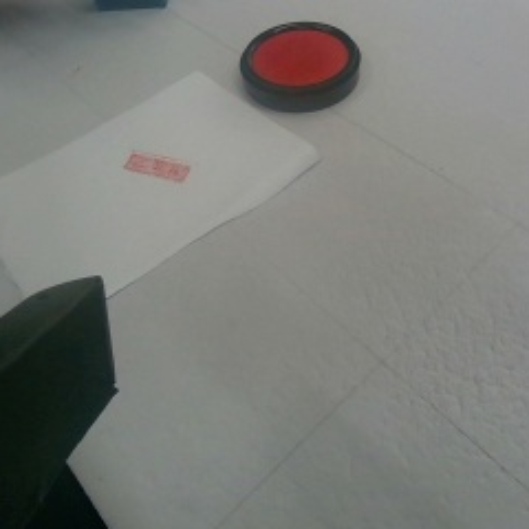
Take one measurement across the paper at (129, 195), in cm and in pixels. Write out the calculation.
Physical size ≈ 14.9 cm
Edges: (5, 263), (268, 120)
Size in pixels = sqrt((268 - 5)^2 + (263 - 120)^2) = 299 px
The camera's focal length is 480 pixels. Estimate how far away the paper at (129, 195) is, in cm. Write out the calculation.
Depth = focal length * physical size / size in pixels = 480 * 14.9 / 299 = 23.9 cm
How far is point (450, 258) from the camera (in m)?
0.207
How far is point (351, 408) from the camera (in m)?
0.175
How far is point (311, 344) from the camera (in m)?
0.190
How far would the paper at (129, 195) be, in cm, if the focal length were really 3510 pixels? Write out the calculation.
Depth = focal length * physical size / size in pixels = 3510 * 14.9 / 299 = 174.9 cm
